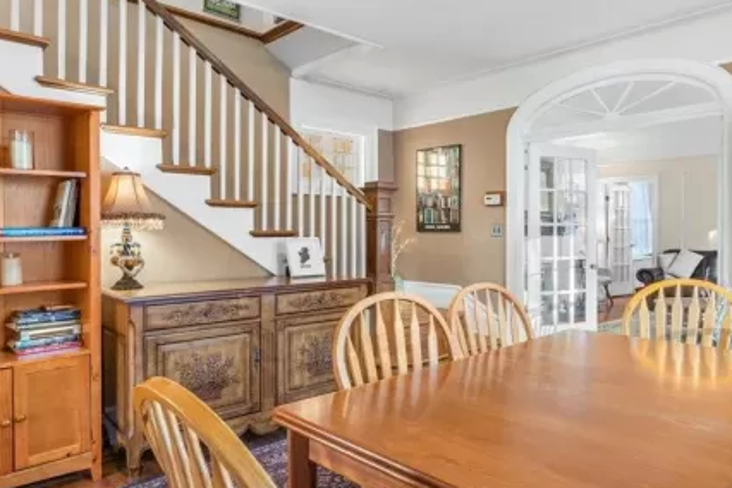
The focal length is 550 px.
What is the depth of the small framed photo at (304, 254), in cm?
356.8
